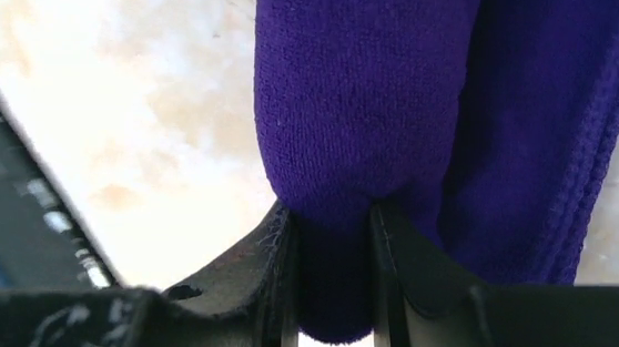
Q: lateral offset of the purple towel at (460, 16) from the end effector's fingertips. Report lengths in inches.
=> right 1.2
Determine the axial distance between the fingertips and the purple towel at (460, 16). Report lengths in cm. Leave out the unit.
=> 1.8
